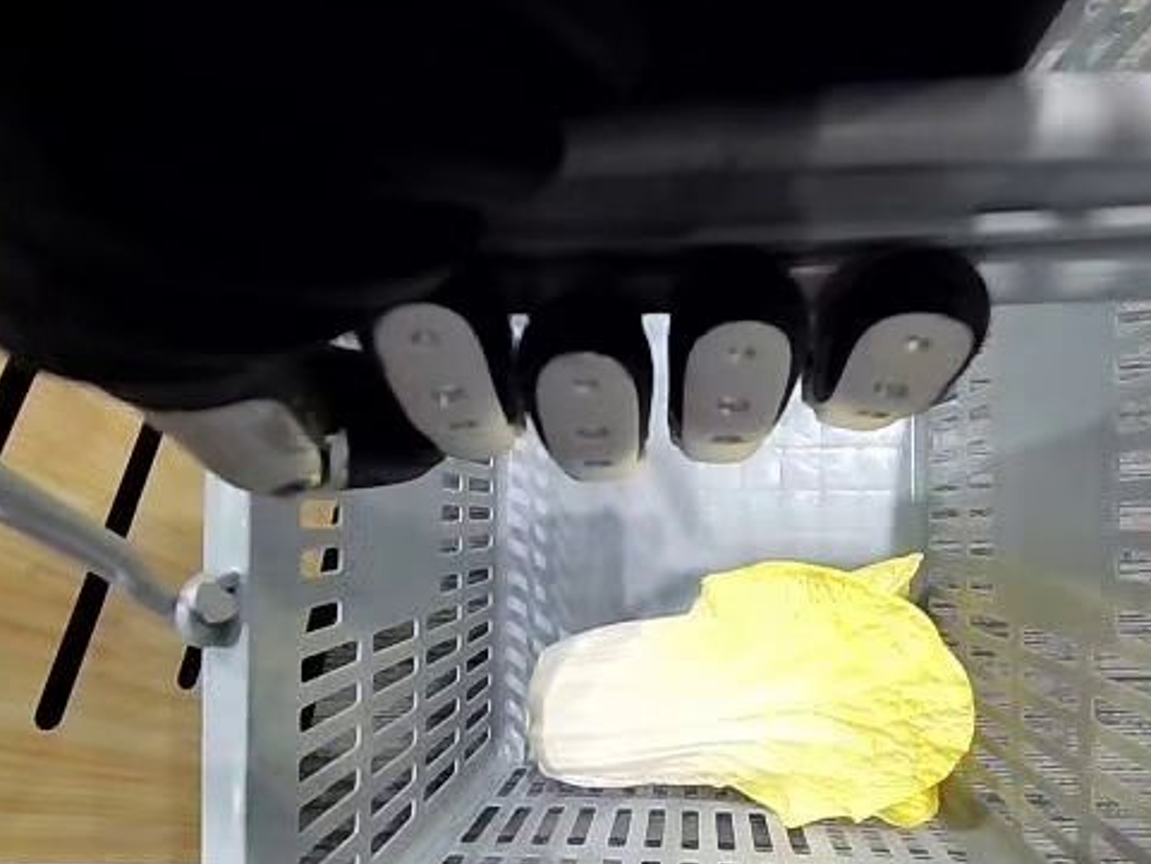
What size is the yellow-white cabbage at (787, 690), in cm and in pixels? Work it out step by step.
Physical size ≈ 18.3 cm
Endpoints: (530, 690), (972, 690)
Apparent size = 972 - 530 = 442 px
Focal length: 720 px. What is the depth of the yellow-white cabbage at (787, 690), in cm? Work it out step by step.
Depth = focal length * physical size / apparent size = 720 * 18.3 / 442 = 29.8 cm
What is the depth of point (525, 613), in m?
0.387
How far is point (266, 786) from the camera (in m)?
0.201
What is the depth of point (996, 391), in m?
0.274
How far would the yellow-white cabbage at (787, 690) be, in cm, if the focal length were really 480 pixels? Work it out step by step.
Depth = focal length * physical size / apparent size = 480 * 18.3 / 442 = 19.9 cm
